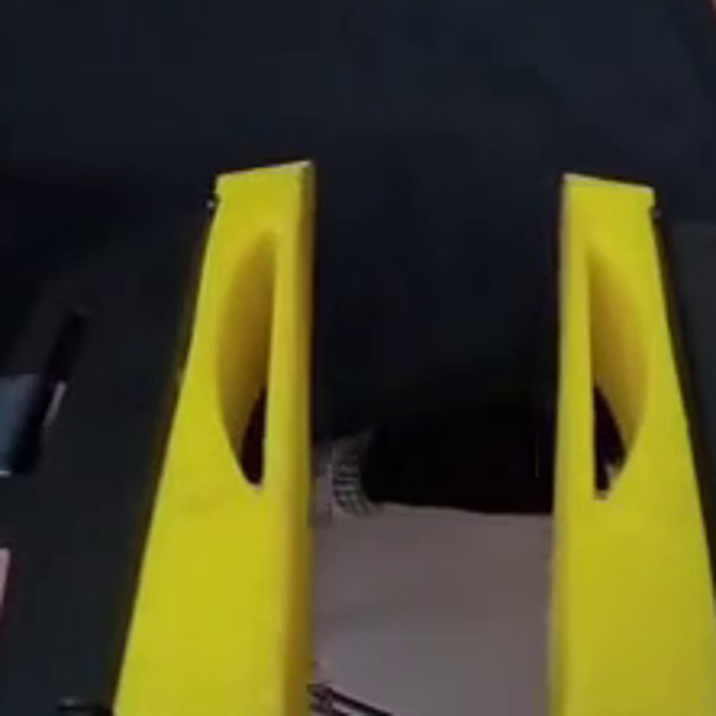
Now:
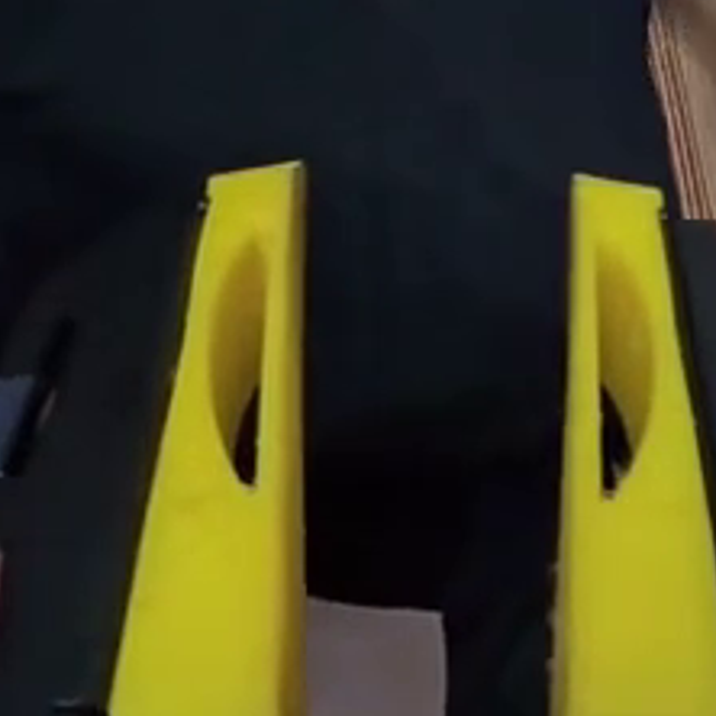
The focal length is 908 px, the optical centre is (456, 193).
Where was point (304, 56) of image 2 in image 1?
[283, 16]
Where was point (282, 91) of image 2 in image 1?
[263, 57]
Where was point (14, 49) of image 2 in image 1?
out of view
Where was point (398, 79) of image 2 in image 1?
[398, 15]
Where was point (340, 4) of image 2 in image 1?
out of view
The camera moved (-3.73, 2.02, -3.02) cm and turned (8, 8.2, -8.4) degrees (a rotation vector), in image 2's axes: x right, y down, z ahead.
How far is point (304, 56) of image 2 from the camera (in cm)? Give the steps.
Same point in image 1: (283, 16)
Lens distortion: small
With the camera's turn undone = (283, 16) rotated by (-8, -8.2, 8.4) degrees = (168, 107)
Disparity in x = 168 - 304 = -136 px
Pixels from centre = 168 - 456 = -288 px
Depth = (focal length × move right - pixels from centre × move ahead) / disparity = (908 × (-3.73) - (-288) × (-3.02)) / (-136) = (-3386.84 - 869.76) / (-136) = -4256.6 / (-136) = 31.3 cm
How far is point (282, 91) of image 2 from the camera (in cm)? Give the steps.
Same point in image 1: (263, 57)
Lens distortion: small
With the camera's turn undone = (263, 57) rotated by (-8, -8.2, 8.4) degrees = (139, 145)
Disparity in x = 139 - 282 = -143 px
Pixels from centre = 139 - 456 = -317 px
Depth = (focal length × move right - pixels from centre × move ahead) / disparity = (908 × (-3.73) - (-317) × (-3.02)) / (-143) = (-3386.84 - 957.34) / (-143) = -4344.18 / (-143) = 30.4 cm
